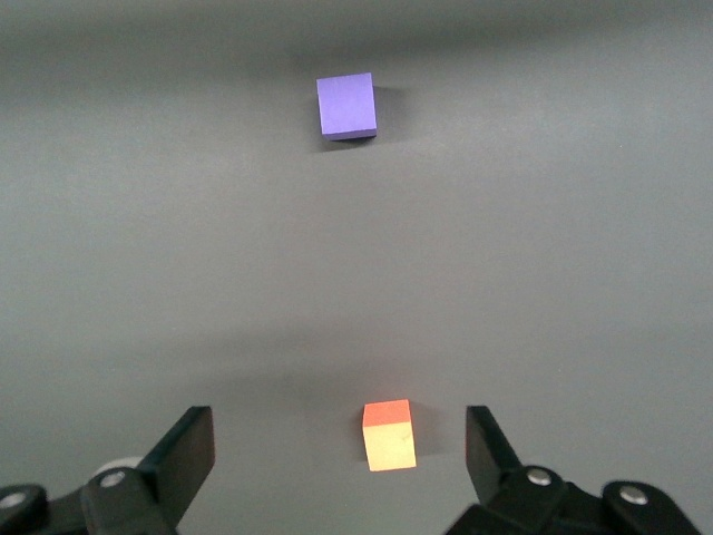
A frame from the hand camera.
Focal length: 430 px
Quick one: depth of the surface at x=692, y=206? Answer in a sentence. The camera is separated from the surface at x=692, y=206 by 0.527m.
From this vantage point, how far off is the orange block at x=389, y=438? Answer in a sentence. The range from the camera to the orange block at x=389, y=438 is 0.541m.
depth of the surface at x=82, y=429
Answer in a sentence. In camera coordinates, the surface at x=82, y=429 has a depth of 0.630m.
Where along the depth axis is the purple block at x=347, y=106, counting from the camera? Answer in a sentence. The image puts the purple block at x=347, y=106 at a depth of 0.481m.
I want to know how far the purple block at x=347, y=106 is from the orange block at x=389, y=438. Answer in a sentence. The direct distance between the purple block at x=347, y=106 and the orange block at x=389, y=438 works out to 0.403m.
